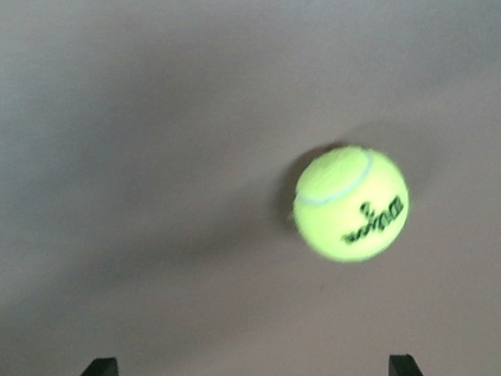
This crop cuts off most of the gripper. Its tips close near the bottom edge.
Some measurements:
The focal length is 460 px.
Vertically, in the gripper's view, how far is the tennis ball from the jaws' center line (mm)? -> 46 mm up
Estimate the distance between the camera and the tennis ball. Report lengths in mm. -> 250 mm
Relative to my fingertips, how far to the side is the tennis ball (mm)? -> 49 mm right
